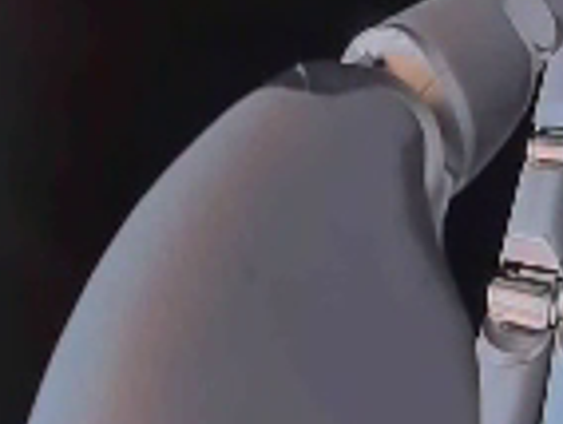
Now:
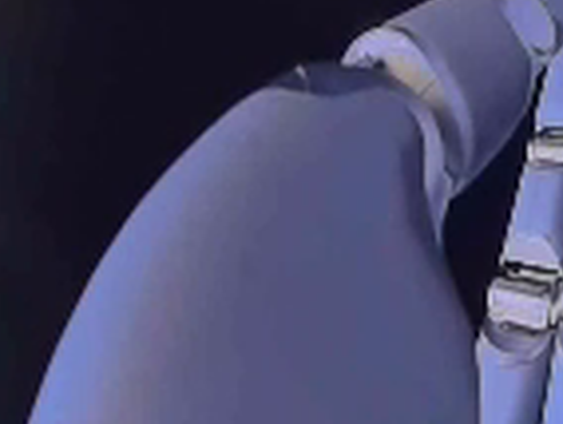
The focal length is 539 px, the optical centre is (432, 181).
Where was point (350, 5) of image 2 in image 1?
[354, 11]
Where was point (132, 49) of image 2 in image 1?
[135, 56]
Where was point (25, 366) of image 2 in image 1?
[30, 375]
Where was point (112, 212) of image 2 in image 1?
[116, 220]
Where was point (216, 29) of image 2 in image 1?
[218, 36]
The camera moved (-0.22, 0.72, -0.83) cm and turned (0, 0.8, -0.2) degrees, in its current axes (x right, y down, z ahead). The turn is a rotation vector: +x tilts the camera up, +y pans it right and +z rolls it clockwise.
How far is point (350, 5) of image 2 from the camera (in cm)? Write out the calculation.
In image 1: (354, 11)
Lens distortion: too large to triangulate
Depth by eye ≈ 64.5 cm
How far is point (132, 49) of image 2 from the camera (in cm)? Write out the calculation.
In image 1: (135, 56)
Lens distortion: too large to triangulate
Depth by eye ≈ 72.2 cm
